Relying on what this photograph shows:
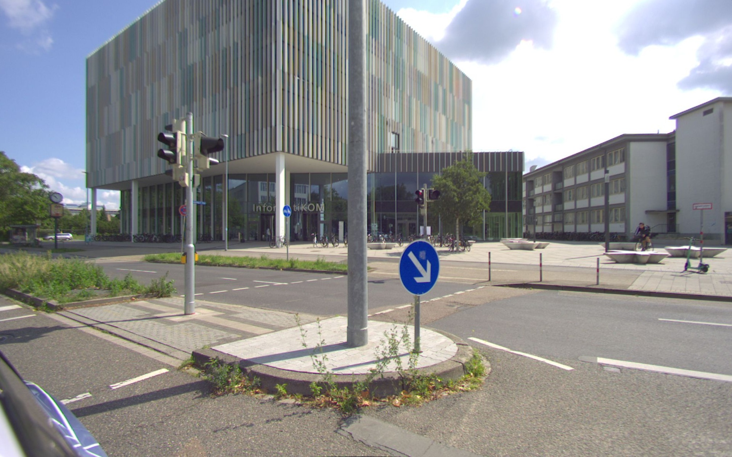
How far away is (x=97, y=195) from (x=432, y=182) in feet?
188

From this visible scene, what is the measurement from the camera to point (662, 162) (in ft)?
134

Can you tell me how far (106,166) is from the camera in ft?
180

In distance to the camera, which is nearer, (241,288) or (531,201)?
(241,288)

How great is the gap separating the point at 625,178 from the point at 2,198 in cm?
8631

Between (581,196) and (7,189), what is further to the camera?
(7,189)

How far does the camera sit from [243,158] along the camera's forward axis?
35363 mm

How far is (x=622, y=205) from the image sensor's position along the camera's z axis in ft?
138

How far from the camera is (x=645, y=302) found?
929 cm

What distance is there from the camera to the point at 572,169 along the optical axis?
173ft

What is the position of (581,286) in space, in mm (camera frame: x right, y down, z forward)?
(6636, 1732, 11386)

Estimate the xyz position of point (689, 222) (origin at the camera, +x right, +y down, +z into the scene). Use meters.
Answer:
(32.53, -0.46, 37.58)

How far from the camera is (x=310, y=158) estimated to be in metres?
35.4

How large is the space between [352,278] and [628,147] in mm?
40862

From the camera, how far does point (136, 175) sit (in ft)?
161

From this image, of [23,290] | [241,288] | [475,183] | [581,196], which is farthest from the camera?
[581,196]

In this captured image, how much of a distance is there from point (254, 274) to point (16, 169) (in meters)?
64.5

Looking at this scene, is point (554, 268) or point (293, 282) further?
point (554, 268)

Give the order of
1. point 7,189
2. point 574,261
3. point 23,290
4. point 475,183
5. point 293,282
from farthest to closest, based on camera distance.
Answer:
point 7,189
point 475,183
point 574,261
point 293,282
point 23,290

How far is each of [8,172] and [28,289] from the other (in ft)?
227

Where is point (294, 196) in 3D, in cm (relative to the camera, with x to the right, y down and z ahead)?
(-798, -364, 4578)

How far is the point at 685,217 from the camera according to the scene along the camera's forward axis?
38.1 metres

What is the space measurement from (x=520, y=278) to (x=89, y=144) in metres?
67.4
